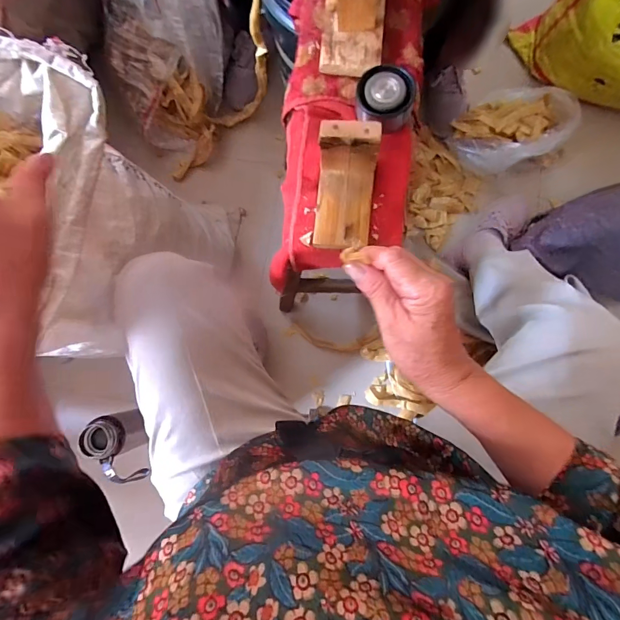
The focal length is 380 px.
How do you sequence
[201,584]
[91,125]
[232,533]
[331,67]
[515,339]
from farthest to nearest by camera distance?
1. [515,339]
2. [331,67]
3. [91,125]
4. [232,533]
5. [201,584]

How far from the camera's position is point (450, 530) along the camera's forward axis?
0.233m

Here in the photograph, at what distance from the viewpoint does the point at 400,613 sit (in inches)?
7.32

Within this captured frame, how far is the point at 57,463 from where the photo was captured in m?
0.266

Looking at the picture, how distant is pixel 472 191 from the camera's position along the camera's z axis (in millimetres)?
875

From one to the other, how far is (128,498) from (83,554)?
0.532 meters

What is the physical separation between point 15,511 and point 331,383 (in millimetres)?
637

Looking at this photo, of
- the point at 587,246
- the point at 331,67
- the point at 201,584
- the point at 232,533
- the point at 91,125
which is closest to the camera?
the point at 201,584

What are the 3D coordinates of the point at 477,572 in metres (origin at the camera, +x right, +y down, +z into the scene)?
(0.094, 0.147, 0.211)

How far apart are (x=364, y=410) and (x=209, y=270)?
9.71 inches

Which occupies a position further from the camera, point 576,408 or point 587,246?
point 587,246

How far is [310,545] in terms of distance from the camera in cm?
21.6

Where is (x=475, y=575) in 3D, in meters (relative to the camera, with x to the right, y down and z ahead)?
(0.092, 0.146, 0.209)

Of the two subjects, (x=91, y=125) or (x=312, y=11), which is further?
(x=312, y=11)

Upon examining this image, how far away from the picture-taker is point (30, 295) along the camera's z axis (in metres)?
0.250

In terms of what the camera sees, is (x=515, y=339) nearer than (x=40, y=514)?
No

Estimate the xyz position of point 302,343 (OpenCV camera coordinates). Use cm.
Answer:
(-1.6, 7.6, 85.2)

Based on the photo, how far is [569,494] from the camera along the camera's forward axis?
280 mm

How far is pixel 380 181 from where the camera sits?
0.441m

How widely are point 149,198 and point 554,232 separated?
73.4 cm

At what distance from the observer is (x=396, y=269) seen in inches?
11.27

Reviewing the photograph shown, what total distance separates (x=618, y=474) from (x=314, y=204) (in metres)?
0.364

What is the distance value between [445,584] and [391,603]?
3.6 centimetres
